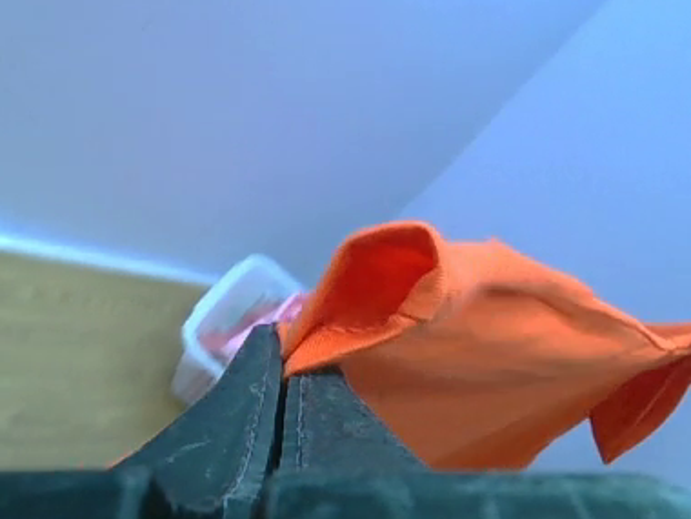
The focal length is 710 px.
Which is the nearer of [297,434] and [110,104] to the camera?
[297,434]

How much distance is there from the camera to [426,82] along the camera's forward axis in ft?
3.105

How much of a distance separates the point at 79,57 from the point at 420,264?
2.215 ft

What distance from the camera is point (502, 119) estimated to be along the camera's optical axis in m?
1.046

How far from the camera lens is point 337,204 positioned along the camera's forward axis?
3.523 feet

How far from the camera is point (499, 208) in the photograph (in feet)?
3.396

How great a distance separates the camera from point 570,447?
0.911 m

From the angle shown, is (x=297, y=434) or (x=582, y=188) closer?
(x=297, y=434)

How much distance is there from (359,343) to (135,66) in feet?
2.282

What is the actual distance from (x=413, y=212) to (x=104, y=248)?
48.2 centimetres

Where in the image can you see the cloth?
[462,345]

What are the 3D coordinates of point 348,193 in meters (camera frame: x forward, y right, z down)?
(1.065, 0.003, -0.098)

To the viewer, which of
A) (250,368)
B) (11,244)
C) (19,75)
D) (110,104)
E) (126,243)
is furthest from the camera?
(126,243)

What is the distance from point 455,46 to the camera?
3.001 ft

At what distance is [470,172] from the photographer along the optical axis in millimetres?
1077

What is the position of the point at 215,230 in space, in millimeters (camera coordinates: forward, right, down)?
(1004, -185, -41)

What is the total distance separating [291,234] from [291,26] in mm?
367

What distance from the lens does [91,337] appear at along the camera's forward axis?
83.3cm
